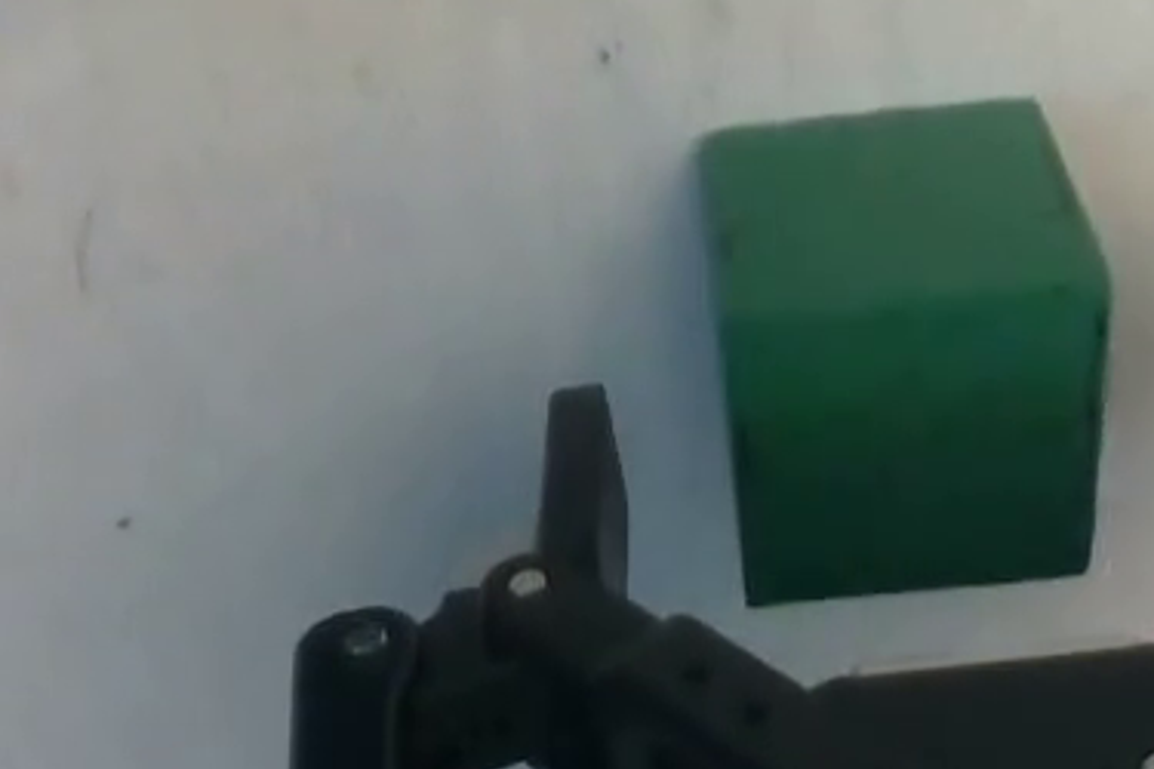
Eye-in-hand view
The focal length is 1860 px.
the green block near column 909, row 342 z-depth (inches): 9.1
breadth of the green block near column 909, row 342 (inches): 1.9
